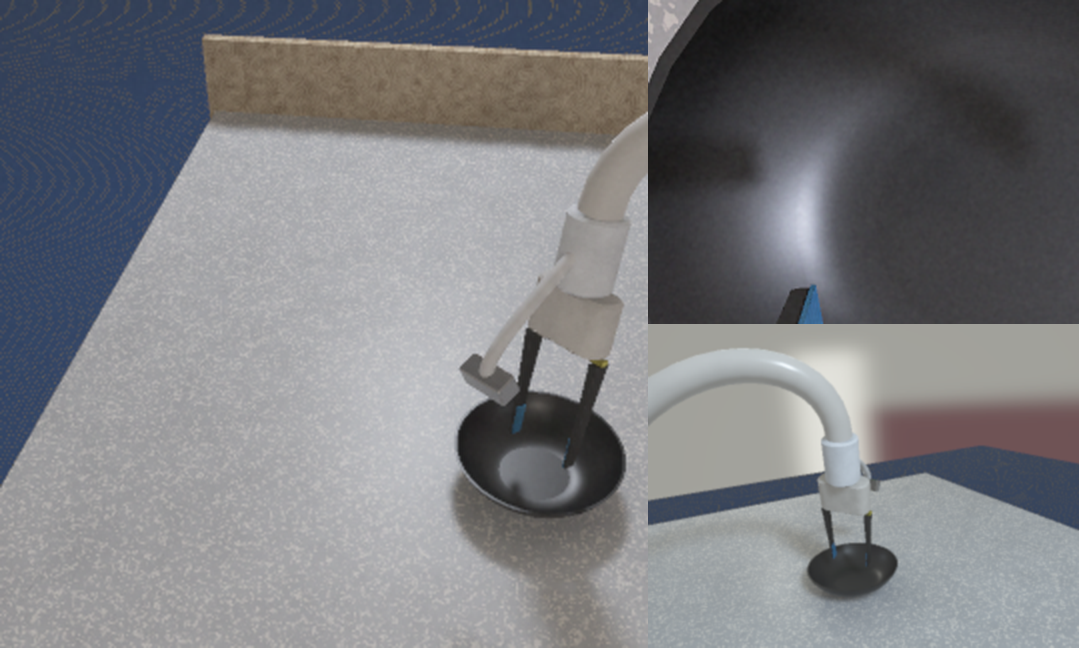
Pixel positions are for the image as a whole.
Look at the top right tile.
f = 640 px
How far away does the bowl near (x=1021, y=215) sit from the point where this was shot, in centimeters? About 17.1 centimeters
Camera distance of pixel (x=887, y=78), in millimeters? About 165 millimeters
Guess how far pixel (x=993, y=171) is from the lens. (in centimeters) About 16.9 centimeters
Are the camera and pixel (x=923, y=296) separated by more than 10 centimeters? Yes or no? Yes
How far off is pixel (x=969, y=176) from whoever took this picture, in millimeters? About 171 millimeters
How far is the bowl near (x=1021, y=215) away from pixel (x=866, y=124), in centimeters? About 4.9 centimeters
